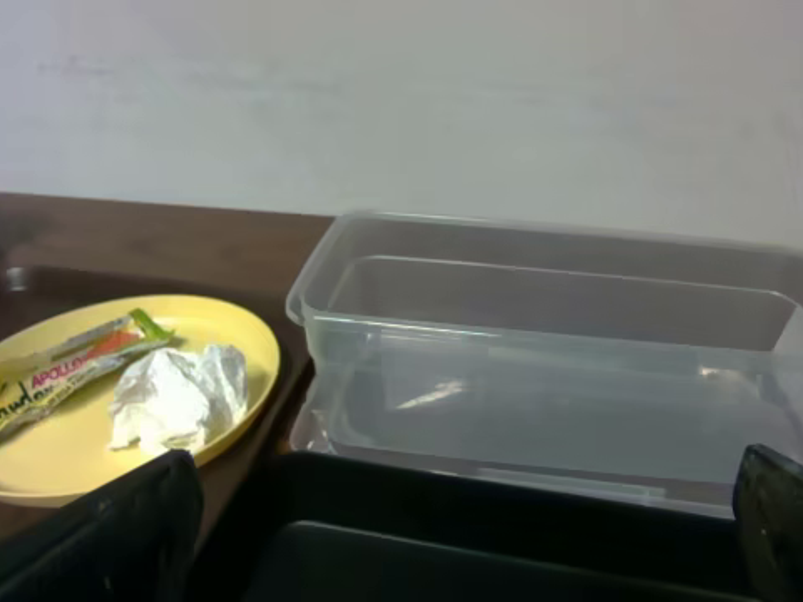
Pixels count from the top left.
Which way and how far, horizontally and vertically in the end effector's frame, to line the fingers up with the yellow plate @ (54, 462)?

8.7 inches left, 5.2 inches down.

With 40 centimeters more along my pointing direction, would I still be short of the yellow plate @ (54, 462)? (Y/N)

N.

